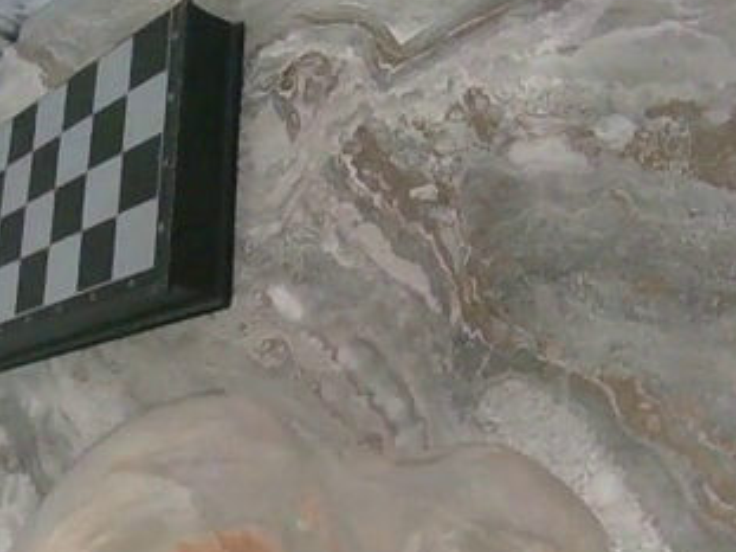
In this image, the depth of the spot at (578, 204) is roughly fifteen inches.
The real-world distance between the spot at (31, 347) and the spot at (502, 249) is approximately fourteen inches.
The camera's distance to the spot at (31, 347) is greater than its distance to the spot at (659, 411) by eleven inches.
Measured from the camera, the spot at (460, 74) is seventeen inches away.
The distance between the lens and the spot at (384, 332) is seventeen inches.
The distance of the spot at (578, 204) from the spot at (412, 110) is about four inches.
